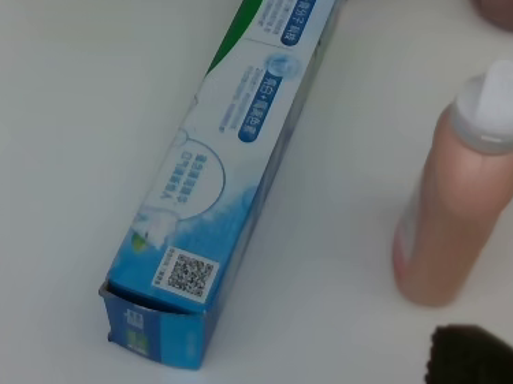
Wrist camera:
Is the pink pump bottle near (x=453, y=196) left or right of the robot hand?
Right.
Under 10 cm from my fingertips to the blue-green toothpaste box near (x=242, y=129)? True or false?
False.
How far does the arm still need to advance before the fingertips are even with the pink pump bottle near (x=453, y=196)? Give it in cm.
Roughly 16.8 cm.
